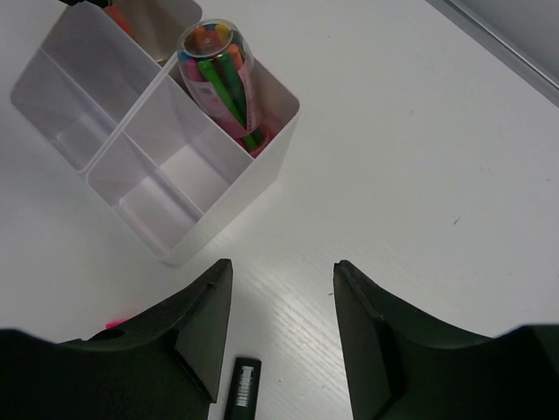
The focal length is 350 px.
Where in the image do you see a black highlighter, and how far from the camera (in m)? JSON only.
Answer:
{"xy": [242, 391], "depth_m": 0.304}

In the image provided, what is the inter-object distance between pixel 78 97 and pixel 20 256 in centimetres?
15.8

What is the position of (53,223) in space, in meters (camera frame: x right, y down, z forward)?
(-0.214, 0.013, 0.336)

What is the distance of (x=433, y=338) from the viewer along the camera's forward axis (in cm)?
6.8

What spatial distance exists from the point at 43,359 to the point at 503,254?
0.430 m

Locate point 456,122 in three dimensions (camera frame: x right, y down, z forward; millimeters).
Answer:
(209, -103, 409)

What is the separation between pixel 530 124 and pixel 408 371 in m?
0.477

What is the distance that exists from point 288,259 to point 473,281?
0.198 m

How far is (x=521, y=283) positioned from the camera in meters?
0.367

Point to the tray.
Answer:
(238, 203)

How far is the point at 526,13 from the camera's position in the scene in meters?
0.446

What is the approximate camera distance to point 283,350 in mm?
327

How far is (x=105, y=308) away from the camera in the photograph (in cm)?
32.2

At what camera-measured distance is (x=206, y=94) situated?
23.6cm

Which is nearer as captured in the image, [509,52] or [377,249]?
[377,249]

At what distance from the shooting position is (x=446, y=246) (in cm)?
36.9

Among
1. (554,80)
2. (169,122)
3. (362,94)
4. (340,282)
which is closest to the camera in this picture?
(340,282)

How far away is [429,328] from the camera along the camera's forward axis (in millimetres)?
76

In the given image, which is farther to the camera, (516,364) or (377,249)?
(377,249)
